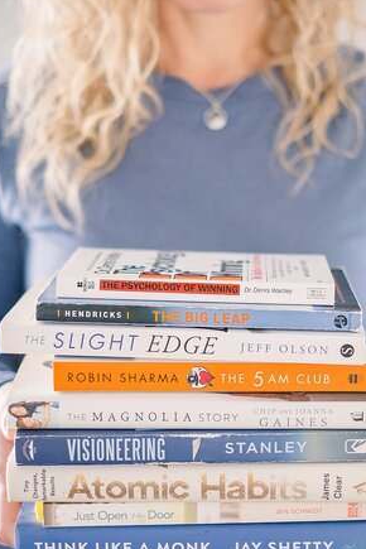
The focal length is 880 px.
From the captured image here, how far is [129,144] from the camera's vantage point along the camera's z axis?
1078 mm

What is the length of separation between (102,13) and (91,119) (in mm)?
130

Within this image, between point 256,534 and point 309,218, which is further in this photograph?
point 309,218

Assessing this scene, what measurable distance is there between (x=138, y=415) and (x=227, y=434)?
0.08 metres

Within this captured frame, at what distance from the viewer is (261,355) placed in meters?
0.75

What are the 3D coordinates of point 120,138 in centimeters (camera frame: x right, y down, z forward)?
(-8, -17, 107)

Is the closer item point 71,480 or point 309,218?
point 71,480

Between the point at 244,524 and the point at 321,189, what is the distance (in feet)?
1.45

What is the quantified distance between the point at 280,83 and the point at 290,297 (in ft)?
1.40

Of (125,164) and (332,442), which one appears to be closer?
(332,442)

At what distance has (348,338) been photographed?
0.74 m

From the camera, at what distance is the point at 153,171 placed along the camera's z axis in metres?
1.06

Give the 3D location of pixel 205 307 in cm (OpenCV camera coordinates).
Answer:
(2, 3, 74)

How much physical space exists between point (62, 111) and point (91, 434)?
48cm

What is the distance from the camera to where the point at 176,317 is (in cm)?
74

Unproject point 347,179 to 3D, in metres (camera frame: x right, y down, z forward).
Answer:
(0.20, -0.11, 1.05)

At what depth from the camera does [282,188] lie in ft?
3.45

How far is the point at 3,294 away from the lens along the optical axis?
112 centimetres

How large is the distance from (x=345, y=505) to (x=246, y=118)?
0.50m

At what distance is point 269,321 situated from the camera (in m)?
0.75

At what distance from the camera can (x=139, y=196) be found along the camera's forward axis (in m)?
1.05
